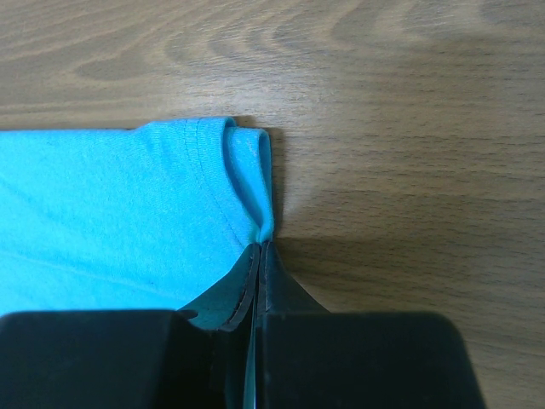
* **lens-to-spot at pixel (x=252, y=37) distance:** 13.3 cm
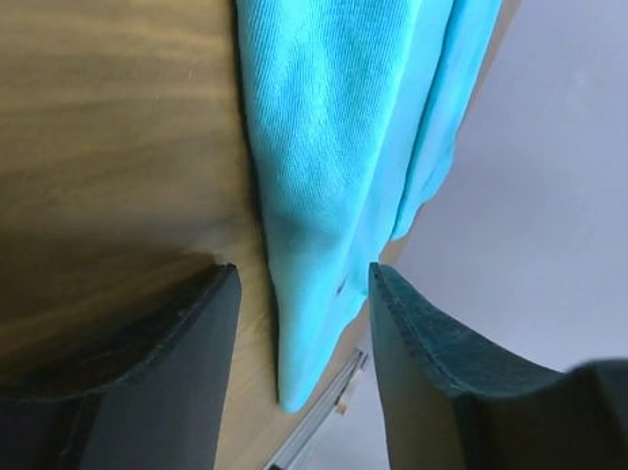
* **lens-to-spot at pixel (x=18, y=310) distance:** 8.4 cm
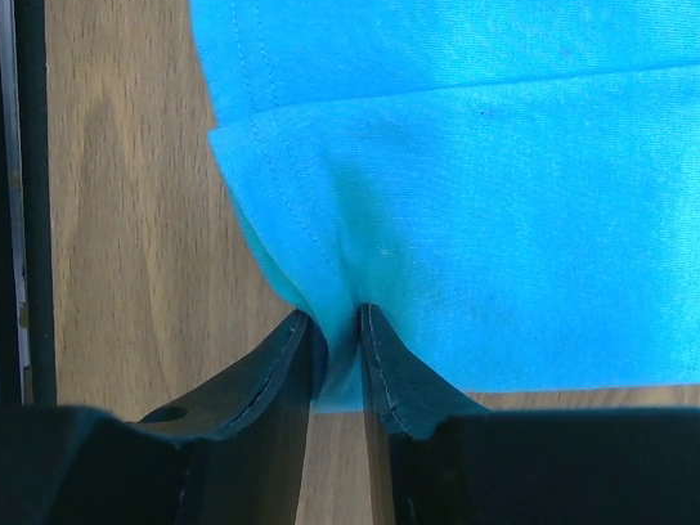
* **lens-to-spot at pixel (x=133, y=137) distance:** 13.9 cm
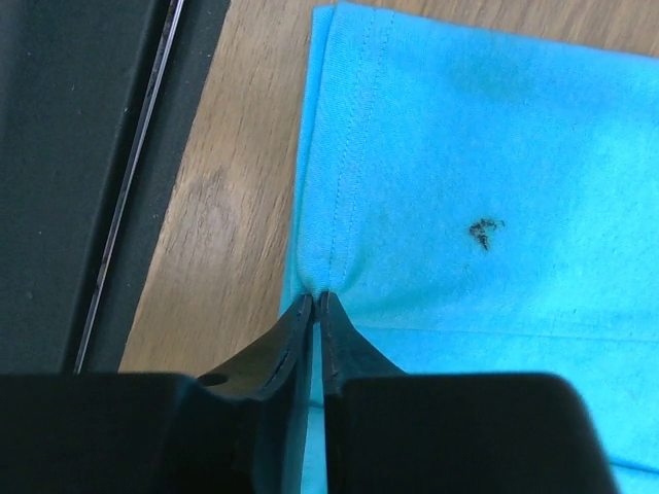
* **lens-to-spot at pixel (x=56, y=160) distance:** 14.7 cm
